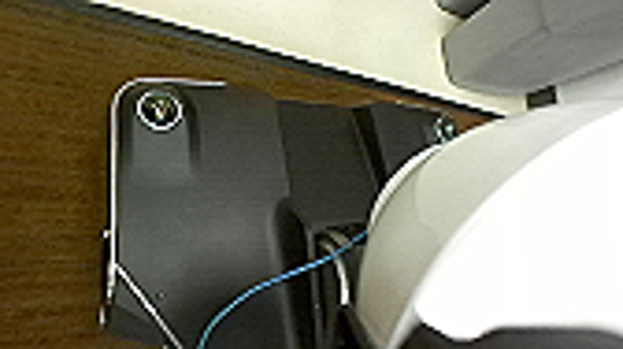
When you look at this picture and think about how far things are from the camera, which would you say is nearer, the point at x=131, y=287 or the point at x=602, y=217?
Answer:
point at x=602, y=217
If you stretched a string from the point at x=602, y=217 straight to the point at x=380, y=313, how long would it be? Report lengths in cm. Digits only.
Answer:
9.6
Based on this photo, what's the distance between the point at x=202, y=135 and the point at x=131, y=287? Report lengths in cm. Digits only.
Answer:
21.2
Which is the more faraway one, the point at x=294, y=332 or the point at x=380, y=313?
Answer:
point at x=294, y=332
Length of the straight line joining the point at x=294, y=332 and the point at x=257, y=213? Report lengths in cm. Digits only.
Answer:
15.9
